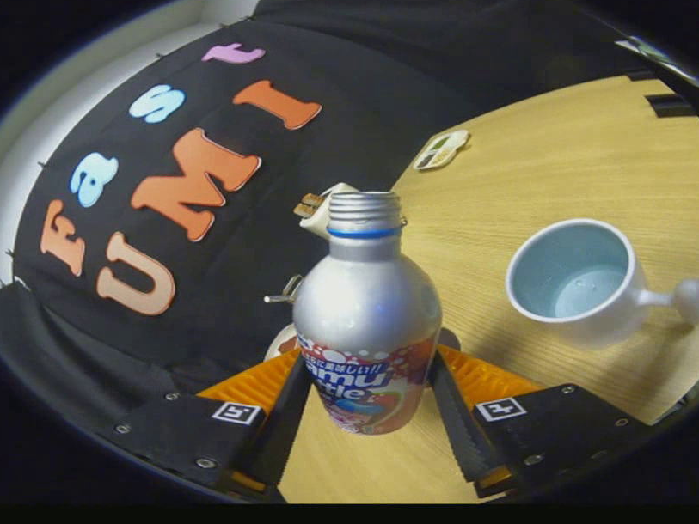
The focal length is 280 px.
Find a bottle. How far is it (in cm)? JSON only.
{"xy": [365, 314], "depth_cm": 9.3}
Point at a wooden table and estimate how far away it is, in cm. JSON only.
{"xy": [576, 156], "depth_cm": 20.0}
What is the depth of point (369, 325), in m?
0.092
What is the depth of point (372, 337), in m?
0.092
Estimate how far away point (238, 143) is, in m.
0.610
